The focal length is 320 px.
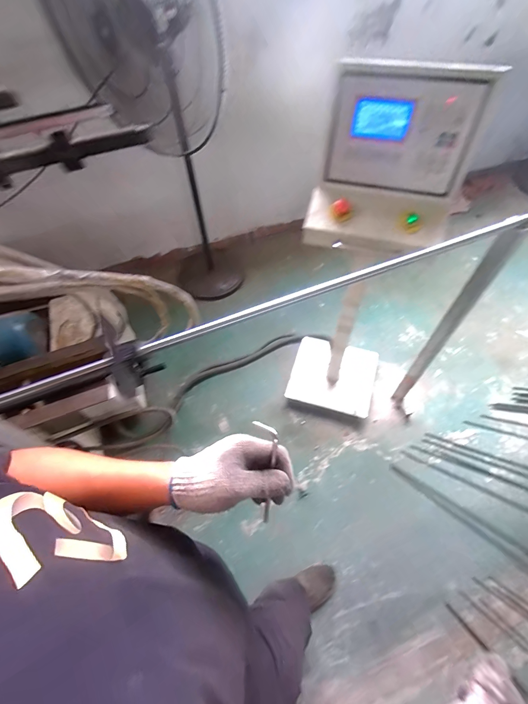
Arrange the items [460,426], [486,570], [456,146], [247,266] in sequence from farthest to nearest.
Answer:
[247,266] → [460,426] → [486,570] → [456,146]

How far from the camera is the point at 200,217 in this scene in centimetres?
182.4

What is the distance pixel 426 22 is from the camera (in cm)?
147.2

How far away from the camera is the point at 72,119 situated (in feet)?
1.887

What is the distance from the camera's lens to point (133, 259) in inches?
75.94

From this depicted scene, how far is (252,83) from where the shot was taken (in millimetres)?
1332

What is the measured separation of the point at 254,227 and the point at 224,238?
20.9 centimetres

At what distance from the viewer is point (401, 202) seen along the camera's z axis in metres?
0.809

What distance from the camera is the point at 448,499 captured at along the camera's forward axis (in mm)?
1332

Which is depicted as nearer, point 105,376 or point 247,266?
point 105,376

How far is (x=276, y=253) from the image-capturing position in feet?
6.721

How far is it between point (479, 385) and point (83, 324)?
6.236 ft

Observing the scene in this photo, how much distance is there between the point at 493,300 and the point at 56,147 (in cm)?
216.0

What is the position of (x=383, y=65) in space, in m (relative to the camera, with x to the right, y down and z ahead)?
(0.258, -0.620, 0.692)

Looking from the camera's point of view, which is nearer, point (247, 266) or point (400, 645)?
point (400, 645)

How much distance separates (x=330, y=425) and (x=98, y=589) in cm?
140.0

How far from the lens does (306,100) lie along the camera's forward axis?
1567 mm

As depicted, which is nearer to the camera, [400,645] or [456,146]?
[456,146]

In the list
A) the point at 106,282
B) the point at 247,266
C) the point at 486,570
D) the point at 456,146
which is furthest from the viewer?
the point at 247,266

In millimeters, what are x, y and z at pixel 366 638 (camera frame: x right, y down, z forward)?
(365, 1023, 1144)

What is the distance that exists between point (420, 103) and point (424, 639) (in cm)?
162.4

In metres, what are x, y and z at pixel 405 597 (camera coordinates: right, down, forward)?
(0.526, 0.910, 1.187)

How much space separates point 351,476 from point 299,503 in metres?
0.260
